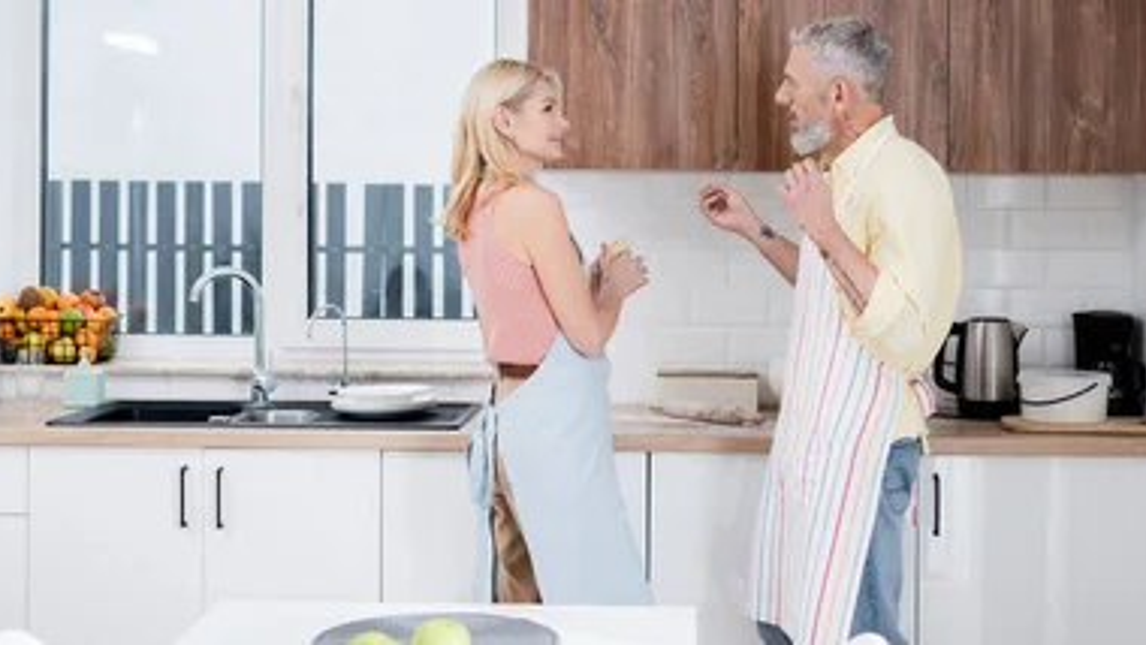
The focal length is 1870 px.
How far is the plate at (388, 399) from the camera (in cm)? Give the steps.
Edge pixels: (330, 402), (435, 397)
Actual size: about 24.8 cm
Apparent size = sqrt((435 - 330)^2 + (402 - 397)^2) = 105 px
Distance from the camera = focal length * actual size / apparent size = 1870 * 24.8 / 105 = 441.7 cm
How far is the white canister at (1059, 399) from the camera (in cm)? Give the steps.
Edge pixels: (1020, 396), (1109, 396)
Actual size: about 19.9 cm
Apparent size = 1109 - 1020 = 89 px
Distance from the camera = focal length * actual size / apparent size = 1870 * 19.9 / 89 = 418.1 cm
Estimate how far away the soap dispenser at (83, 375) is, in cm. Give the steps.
Edge pixels: (82, 347), (82, 408)
Actual size: about 15.0 cm
Apparent size = 408 - 347 = 61 px
Distance from the camera = focal length * actual size / apparent size = 1870 * 15.0 / 61 = 459.8 cm
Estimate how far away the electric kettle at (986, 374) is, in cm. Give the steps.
Edge pixels: (979, 316), (979, 418)
Actual size: about 24.1 cm
Apparent size = 418 - 316 = 102 px
Distance from the camera = focal length * actual size / apparent size = 1870 * 24.1 / 102 = 441.8 cm
